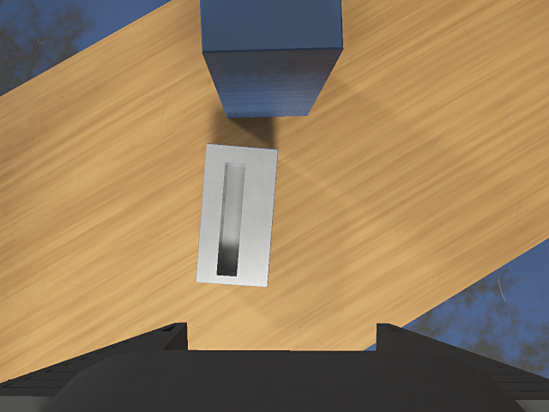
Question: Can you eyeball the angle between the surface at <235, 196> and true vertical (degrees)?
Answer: 90°.

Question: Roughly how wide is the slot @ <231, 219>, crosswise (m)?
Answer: 0.014m.

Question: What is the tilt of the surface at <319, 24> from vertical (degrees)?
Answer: 90°.

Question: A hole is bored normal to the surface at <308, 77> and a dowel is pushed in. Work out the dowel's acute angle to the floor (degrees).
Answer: 0°.

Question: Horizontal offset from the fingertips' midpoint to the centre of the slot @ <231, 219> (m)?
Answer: 0.043m.

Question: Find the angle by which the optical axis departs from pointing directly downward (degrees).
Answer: 2°.

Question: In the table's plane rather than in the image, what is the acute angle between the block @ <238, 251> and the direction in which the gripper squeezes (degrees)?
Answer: 85°.

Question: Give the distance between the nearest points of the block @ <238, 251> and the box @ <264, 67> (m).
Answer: 0.027m.

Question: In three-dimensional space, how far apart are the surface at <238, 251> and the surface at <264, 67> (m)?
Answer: 0.136m.

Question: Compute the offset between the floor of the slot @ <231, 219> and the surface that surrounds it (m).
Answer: 0.023m.

